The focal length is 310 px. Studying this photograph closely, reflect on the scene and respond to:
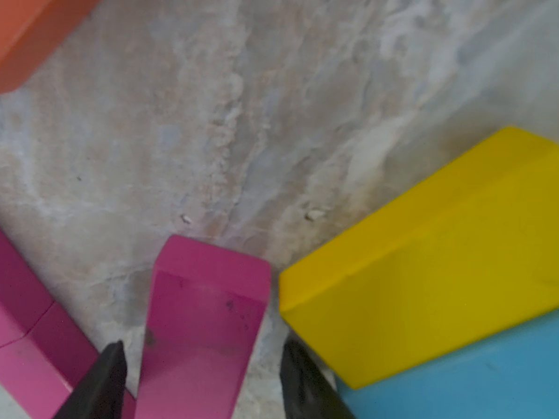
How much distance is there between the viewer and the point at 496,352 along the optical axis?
81mm

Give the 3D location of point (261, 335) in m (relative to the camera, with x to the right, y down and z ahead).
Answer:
(-0.007, 0.036, 0.102)

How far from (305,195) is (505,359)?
52 mm

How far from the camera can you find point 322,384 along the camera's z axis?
0.266 feet

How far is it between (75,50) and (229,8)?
39 millimetres

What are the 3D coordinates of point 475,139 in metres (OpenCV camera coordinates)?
(0.041, -0.014, 0.078)

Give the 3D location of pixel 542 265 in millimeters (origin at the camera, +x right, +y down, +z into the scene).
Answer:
(48, 9, 73)

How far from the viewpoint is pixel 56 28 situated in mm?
56

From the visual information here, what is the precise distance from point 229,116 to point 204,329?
51 millimetres

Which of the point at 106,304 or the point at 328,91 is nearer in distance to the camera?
the point at 328,91

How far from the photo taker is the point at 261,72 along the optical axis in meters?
0.07

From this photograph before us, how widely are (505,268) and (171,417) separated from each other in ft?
0.30

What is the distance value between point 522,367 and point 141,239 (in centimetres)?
9.3

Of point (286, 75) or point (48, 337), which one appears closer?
point (286, 75)

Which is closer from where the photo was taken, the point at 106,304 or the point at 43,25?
the point at 43,25

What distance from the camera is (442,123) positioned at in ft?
0.25

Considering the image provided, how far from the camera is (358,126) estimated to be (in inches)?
2.98

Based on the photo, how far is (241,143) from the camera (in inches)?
3.02

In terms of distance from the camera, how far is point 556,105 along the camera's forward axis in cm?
7.5

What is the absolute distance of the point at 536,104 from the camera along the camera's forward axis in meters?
0.07

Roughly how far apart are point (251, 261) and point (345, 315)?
2.5 centimetres
